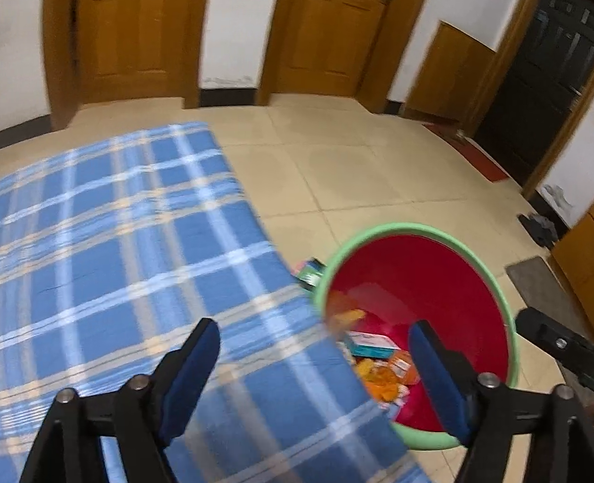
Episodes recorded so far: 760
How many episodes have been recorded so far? 760 episodes
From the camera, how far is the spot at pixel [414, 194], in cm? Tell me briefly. Estimated at 137 centimetres.
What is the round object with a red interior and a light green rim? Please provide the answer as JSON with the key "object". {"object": "trash bin"}
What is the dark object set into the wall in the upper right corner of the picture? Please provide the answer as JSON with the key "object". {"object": "door"}
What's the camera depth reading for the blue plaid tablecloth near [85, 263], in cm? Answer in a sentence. It's 20 centimetres away.
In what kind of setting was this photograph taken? The photograph was taken indoors, in a room with a tiled floor and wooden doors.
